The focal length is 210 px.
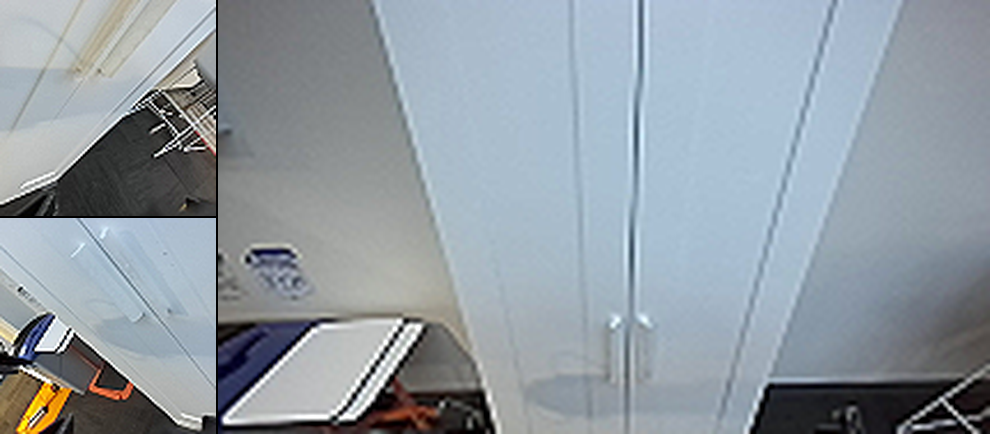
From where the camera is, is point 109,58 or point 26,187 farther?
point 26,187

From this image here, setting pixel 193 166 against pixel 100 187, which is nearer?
pixel 100 187

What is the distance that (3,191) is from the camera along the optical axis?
0.853 m

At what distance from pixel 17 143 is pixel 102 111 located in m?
0.287

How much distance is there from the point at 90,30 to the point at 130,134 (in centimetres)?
170.1

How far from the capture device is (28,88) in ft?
1.242

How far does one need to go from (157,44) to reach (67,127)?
0.347 m

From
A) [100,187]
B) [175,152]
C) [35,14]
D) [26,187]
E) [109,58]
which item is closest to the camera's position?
[35,14]

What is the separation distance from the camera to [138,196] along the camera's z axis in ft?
5.024

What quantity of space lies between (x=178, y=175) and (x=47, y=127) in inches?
68.39

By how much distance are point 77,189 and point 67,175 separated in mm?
102

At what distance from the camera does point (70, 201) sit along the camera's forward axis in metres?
1.182

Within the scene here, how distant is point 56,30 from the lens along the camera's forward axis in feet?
1.011

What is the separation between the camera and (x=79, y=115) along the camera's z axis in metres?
0.616

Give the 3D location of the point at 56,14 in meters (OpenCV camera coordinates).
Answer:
(-0.073, -0.130, 0.285)

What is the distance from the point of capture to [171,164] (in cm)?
204.1

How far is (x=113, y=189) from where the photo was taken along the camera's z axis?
1.431 meters

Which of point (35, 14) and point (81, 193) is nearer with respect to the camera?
point (35, 14)

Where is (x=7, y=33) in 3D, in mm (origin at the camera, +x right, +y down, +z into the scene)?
(-134, -101, 265)

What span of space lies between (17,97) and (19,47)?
121mm

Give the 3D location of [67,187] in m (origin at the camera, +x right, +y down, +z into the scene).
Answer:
(-0.247, 0.488, 1.230)

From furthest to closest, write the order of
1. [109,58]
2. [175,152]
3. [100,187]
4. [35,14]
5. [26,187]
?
[175,152]
[100,187]
[26,187]
[109,58]
[35,14]

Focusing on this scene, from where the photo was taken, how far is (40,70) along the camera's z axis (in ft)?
1.172
